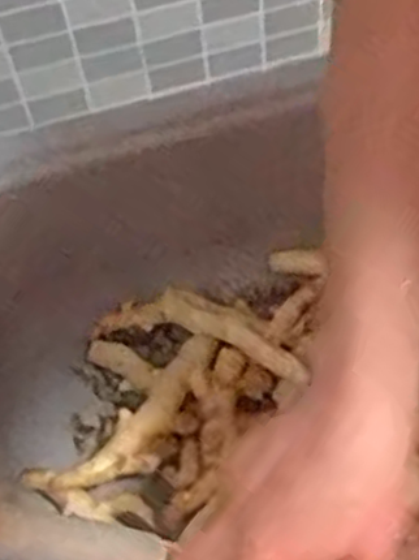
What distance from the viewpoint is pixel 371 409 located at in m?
0.369

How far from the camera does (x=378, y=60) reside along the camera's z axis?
388 millimetres

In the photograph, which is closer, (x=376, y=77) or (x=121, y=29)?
(x=376, y=77)

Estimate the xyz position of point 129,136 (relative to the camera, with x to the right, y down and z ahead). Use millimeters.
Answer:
(-52, -93, 621)

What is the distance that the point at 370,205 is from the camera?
15.11 inches

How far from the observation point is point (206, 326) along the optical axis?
67.2 centimetres

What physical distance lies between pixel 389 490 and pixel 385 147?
0.141 metres

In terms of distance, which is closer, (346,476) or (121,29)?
(346,476)

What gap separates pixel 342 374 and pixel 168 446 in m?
0.286

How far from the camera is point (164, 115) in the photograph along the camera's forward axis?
2.045 feet

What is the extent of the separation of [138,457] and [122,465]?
13mm

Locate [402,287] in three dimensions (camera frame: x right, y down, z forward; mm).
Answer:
(79, 3, 377)

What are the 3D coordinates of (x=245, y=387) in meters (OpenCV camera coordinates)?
(0.026, 0.077, 0.657)

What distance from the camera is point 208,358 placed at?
2.190 ft

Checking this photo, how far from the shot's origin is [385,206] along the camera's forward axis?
38.3cm

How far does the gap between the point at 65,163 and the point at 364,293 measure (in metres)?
0.297

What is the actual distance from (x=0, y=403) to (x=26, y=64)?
52.9 centimetres

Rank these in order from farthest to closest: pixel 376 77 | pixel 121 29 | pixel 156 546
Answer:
pixel 121 29
pixel 376 77
pixel 156 546

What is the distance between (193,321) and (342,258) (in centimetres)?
30.1

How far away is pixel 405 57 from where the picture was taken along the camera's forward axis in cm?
38.8

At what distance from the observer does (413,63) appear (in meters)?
0.389

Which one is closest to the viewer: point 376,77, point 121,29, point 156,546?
point 156,546
